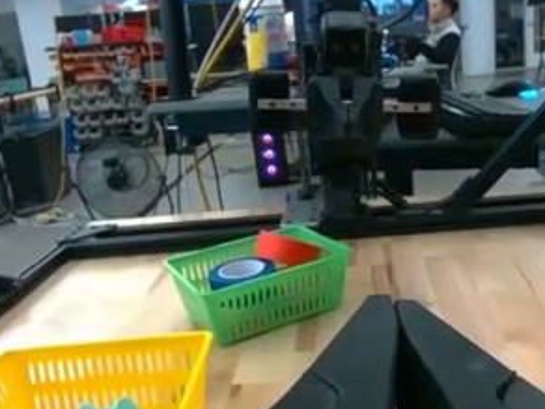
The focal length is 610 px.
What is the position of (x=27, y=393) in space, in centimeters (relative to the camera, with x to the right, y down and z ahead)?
(-15.3, 11.9, 39.3)

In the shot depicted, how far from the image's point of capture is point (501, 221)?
54.3 centimetres

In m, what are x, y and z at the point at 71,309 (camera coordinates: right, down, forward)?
(-0.165, 0.087, 0.520)

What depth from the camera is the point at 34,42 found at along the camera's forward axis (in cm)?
349.5

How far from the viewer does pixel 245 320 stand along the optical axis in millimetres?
428

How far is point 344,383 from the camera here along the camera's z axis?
7.1cm

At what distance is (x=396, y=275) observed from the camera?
1.552ft

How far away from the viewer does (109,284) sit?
56.0 cm

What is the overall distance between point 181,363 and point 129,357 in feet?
0.110

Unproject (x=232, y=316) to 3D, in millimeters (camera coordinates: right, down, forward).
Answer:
(-26, 78, 423)

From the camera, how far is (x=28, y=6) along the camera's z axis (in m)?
3.493

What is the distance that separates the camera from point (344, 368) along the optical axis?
7.6cm

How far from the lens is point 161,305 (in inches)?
19.72
